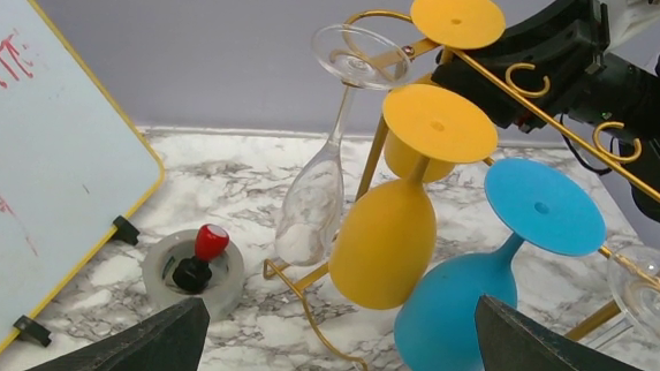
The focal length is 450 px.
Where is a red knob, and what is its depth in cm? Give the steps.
Position in the image: (211, 243)
Endpoints: (202, 259), (218, 227)
Apparent size = sqrt((218 - 202)**2 + (259 - 227)**2) = 36 px
Actual size ~ 4.1 cm
Depth = focal length * actual size / apparent size = 450 * 4.1 / 36 = 51.2 cm
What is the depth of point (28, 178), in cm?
45.7
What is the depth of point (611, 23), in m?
0.33
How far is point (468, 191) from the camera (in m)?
0.77
